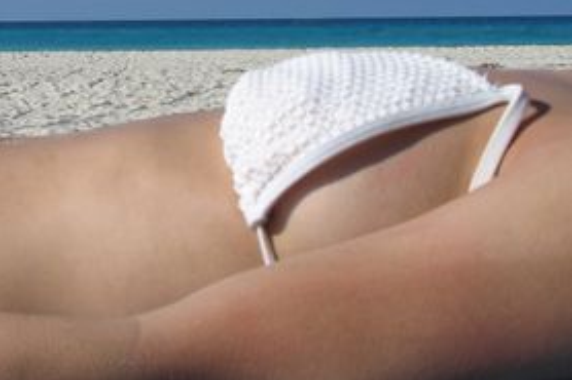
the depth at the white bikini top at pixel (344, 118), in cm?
131.8 cm
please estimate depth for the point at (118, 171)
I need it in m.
1.345 m
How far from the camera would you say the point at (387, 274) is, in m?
1.116 m
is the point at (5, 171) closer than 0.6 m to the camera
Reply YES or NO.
NO
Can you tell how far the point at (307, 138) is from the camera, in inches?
51.7 in
